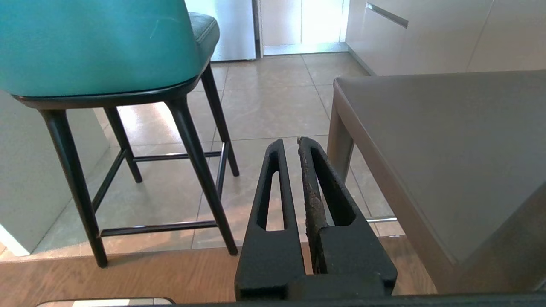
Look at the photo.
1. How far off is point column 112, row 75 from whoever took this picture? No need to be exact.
48 centimetres
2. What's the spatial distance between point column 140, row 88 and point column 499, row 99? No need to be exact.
59 centimetres
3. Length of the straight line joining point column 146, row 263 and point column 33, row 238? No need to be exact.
40 centimetres
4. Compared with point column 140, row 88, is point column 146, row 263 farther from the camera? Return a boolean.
true
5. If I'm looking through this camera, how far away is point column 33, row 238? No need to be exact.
89 centimetres
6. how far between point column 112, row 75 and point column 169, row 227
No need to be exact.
46 centimetres
